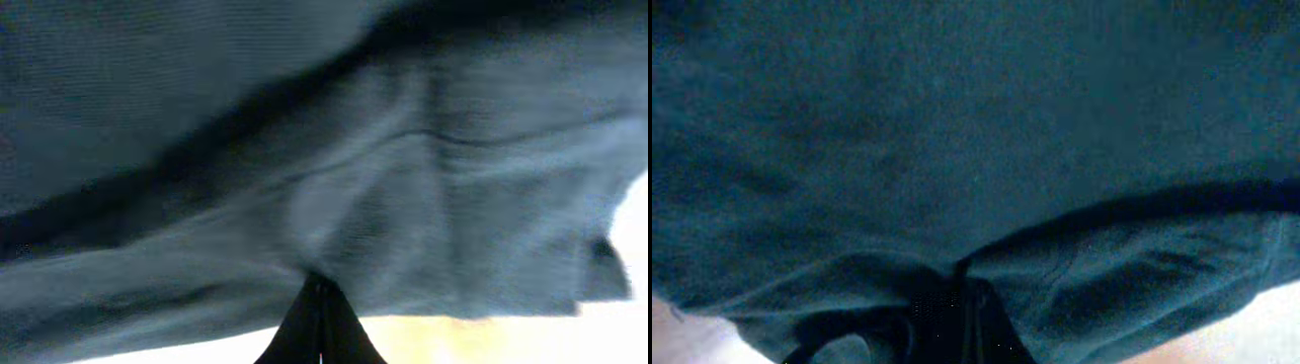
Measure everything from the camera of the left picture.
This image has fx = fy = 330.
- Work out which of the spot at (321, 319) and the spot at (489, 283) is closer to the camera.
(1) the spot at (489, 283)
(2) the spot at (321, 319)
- (2)
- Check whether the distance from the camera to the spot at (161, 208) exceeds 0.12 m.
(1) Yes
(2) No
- (2)
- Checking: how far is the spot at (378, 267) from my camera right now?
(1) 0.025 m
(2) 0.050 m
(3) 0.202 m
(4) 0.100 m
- (4)
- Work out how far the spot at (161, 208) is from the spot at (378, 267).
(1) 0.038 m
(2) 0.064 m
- (2)
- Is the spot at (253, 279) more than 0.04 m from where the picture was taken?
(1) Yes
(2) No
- (1)
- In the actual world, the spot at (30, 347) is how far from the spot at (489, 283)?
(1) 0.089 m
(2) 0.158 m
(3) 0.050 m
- (2)
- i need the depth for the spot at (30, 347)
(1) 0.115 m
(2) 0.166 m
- (1)
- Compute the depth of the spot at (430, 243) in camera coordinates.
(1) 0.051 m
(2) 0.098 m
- (2)
